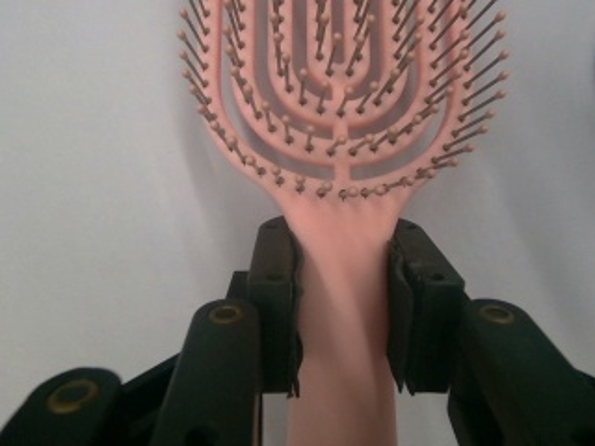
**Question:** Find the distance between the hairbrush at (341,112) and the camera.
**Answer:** Relative to the camera, the hairbrush at (341,112) sits at a depth of 0.086 m.

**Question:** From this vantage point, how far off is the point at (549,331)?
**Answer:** Looking through the camera, the point at (549,331) is about 0.115 m away.

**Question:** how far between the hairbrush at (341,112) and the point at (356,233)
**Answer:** The vector from the hairbrush at (341,112) to the point at (356,233) has a length of 0.026 m.

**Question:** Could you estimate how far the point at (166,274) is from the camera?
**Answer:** The estimated depth of the point at (166,274) from the camera is 0.118 m.

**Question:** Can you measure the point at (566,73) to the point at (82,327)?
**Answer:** The segment joining the point at (566,73) and the point at (82,327) has a length of 0.168 m.

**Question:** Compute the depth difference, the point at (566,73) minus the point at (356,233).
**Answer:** Subtracting the depth of the point at (356,233) from that of the point at (566,73) gives 0.042 m.

